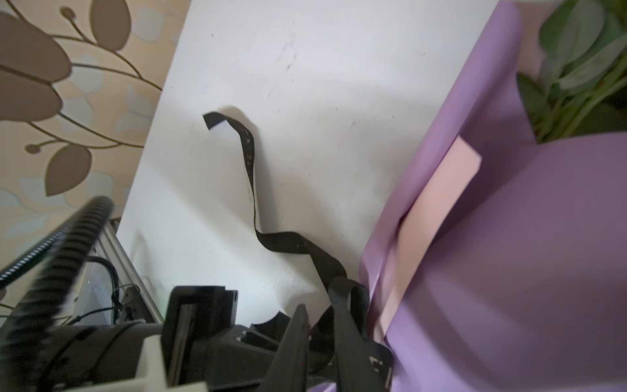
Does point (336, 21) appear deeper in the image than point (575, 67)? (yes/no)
yes
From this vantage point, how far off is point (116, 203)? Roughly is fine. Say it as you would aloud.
fifty-four centimetres
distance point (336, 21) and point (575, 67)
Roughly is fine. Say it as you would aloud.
twenty-two centimetres
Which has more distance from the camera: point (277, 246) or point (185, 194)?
point (185, 194)
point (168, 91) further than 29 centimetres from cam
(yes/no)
yes
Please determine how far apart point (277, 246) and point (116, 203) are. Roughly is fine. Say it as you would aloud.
fifty-three centimetres
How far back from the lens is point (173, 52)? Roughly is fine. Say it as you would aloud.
fifty centimetres
